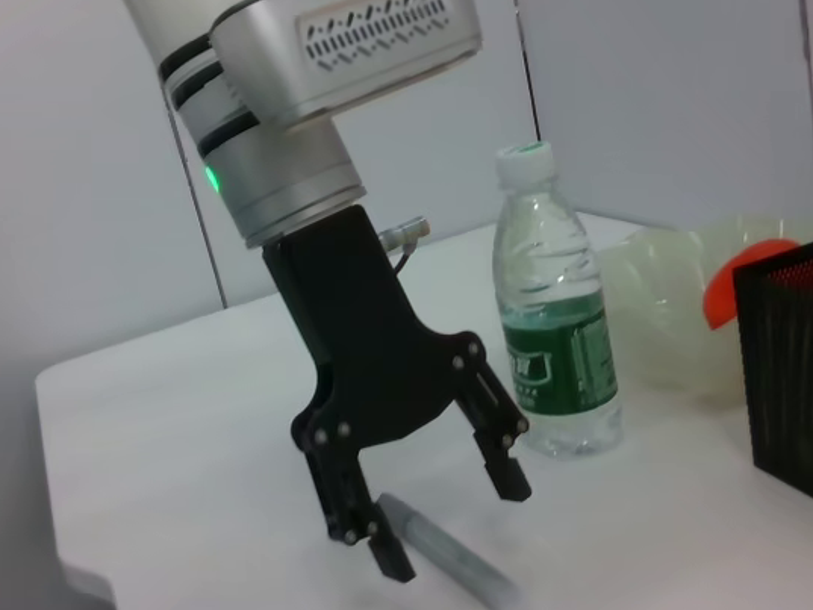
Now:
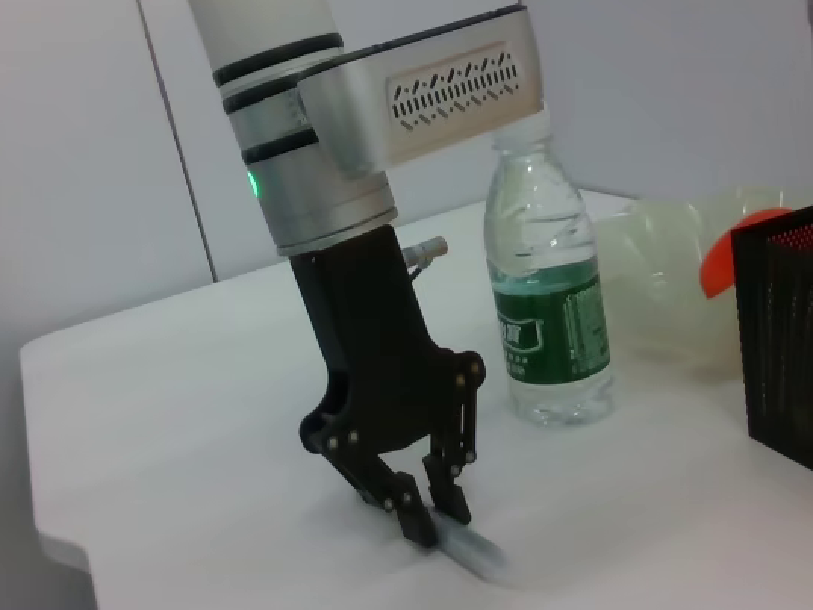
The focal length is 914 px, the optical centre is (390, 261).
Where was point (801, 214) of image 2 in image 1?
[800, 251]
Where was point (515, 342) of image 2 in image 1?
[524, 375]
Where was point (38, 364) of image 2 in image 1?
[53, 392]
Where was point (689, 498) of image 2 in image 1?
[696, 528]
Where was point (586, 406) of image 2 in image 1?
[595, 436]
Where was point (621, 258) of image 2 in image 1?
[625, 286]
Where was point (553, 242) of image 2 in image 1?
[560, 278]
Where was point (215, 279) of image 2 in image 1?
[225, 305]
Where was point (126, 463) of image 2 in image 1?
[144, 495]
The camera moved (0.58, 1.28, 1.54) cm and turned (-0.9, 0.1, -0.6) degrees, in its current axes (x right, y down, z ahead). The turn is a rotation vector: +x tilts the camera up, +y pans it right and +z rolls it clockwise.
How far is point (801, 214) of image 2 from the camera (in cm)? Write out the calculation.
In image 1: (800, 251)
Lens distortion: small
Without the rotation = (800, 251) rotated by (0.9, -0.1, 0.6) degrees = (798, 241)
Disparity in y = 241 − 214 = 27 px
Pixels from centre = 241 − 261 = -20 px
Depth = (focal length × move down − pixels from centre × move ahead) / disparity = (914 × 1.28 − (-20) × 1.54) / 27 = (1169.92 − (-30.8)) / 27 = 1200.72 / 27 = 44.5 cm
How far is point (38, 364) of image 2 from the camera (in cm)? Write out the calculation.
In image 1: (53, 392)
Lens distortion: small
Without the rotation = (53, 392) rotated by (0.9, -0.1, 0.6) degrees = (51, 374)
Disparity in x = 51 − 38 = 13 px
Pixels from centre = 51 − 390 = -339 px
Depth = (focal length × move right − pixels from centre × move ahead) / disparity = (914 × 0.58 − (-339) × 1.54) / 13 = (530.12 − (-522.06)) / 13 = 1052.18 / 13 = 80.9 cm
